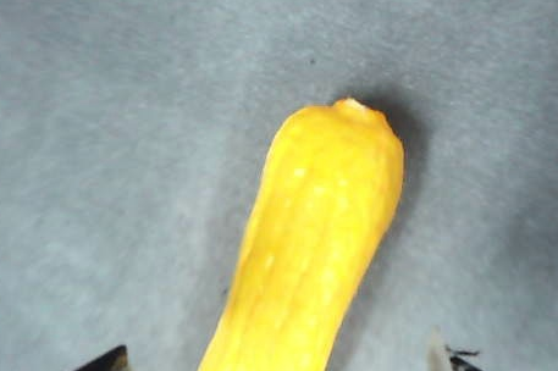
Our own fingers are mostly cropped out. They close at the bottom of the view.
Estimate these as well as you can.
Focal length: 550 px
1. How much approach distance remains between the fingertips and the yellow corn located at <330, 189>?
approximately 35 millimetres
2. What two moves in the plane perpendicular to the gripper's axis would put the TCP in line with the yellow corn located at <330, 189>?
right 13 millimetres / up 34 millimetres
